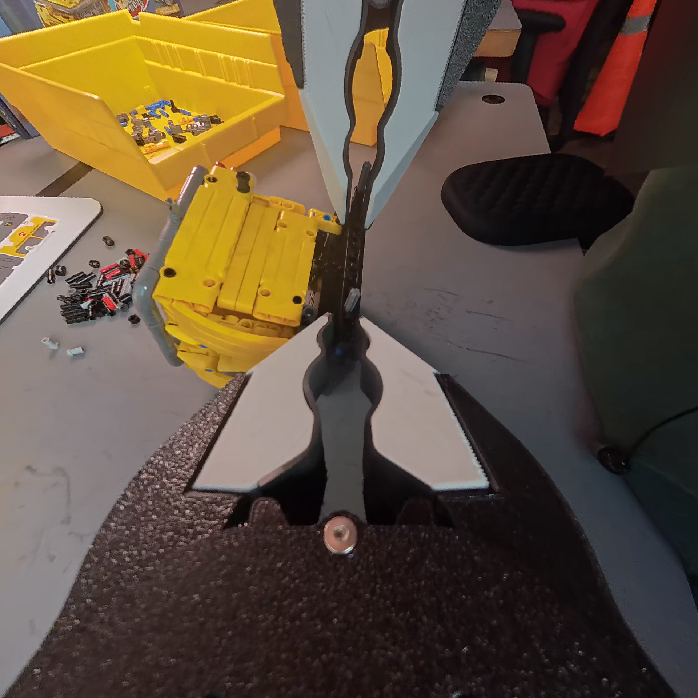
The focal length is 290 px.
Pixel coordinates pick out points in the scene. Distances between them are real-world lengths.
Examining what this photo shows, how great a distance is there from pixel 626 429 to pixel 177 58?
0.656m

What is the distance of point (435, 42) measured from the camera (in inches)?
4.75

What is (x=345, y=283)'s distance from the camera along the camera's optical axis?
15.2 cm

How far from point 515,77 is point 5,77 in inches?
42.33

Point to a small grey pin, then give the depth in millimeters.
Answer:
[352, 298], 142 millimeters

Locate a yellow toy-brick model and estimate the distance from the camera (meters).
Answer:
(238, 272), 0.146 meters

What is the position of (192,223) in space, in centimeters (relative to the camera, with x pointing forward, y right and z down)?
(14.4, -7.7, -6.2)

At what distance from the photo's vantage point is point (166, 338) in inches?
5.72

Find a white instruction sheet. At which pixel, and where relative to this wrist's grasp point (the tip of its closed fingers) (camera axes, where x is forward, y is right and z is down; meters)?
(34,241), offset (0.142, -0.316, -0.093)

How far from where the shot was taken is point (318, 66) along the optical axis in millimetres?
126

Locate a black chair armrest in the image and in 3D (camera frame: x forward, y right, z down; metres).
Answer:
[536,200], at (0.289, 0.185, -0.147)

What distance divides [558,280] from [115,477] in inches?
14.31

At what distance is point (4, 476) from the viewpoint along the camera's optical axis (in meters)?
0.180

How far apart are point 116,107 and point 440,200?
20.37 inches

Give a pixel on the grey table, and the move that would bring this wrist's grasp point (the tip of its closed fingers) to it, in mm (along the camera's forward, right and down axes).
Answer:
(472, 340), offset (75, 96, 8)

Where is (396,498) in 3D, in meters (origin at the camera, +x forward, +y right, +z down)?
(0.072, 0.012, 0.037)

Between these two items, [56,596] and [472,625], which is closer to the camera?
[472,625]

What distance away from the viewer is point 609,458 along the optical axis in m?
0.164

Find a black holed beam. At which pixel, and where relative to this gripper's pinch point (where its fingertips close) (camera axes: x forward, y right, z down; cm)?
[351,272], offset (0.2, 0.1, -2.6)

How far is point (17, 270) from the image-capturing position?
0.274m

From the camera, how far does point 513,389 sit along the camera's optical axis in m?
0.204

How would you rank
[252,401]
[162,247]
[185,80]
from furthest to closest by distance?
[185,80]
[162,247]
[252,401]

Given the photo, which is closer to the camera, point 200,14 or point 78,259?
point 78,259
